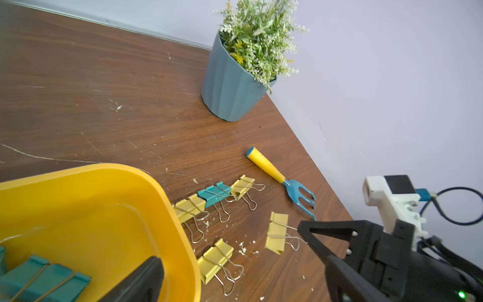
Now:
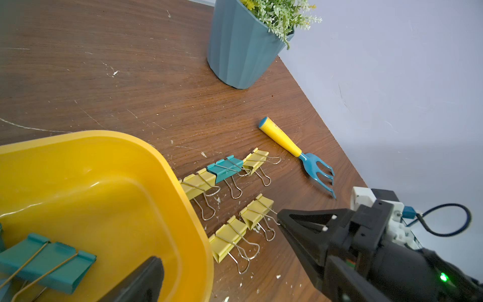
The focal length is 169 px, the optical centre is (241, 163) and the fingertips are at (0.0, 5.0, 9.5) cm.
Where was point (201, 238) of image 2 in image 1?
[190, 259]
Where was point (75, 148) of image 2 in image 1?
[82, 178]
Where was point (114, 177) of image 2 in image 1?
[112, 202]
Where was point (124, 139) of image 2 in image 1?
[125, 170]
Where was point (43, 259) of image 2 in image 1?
[43, 280]
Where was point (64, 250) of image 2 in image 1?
[62, 271]
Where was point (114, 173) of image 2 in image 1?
[113, 199]
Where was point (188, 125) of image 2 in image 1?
[182, 154]
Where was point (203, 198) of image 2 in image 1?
[193, 222]
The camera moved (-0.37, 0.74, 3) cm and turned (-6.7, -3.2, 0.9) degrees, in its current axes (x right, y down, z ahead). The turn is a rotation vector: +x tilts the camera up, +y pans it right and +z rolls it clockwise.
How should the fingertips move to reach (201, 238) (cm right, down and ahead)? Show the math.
Same point in image 1: (190, 259)
Lens distortion: small
With the camera's turn undone = (190, 259) rotated by (6.7, 3.2, -0.9) degrees = (204, 234)
Shift in y = 234 − 238 = -4 px, too small to triangulate
Depth by eye ≈ 14.1 cm
Right of the camera ≈ -3.4 cm
Down from the camera ≈ 5.8 cm
From the fingertips = (right, down, depth) − fingertips = (-3.4, 5.8, 14.1) − (0.0, 5.0, 9.5) = (-3.4, 0.8, 4.6) cm
Between the fingers? no
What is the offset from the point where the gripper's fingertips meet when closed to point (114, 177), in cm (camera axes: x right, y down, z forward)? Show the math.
Same point in image 1: (112, 202)
Lens distortion: small
With the camera's turn undone = (112, 202) rotated by (6.7, 3.2, -0.9) degrees = (129, 182)
Shift in x = 129 − 114 = 15 px
Pixels from centre = 129 − 241 = -112 px
Depth = (focal length × move right − pixels from centre × move ahead) / shift = (169 × (-0.37) − (-112) × 3) / 15 = (-62.53 − (-336)) / 15 = 273.47 / 15 = 18.2 cm
Right of the camera = (x − centre x) × depth / focal length = (114 − 241) × 18.2 / 169 = -13.7 cm
Down from the camera = (y − centre y) × depth / focal length = (177 − 163) × 18.2 / 169 = 1.5 cm
From the fingertips = (right, down, depth) − fingertips = (-13.7, 1.5, 18.2) − (0.0, 5.0, 9.5) = (-13.7, -3.5, 8.7) cm
Between the fingers? no
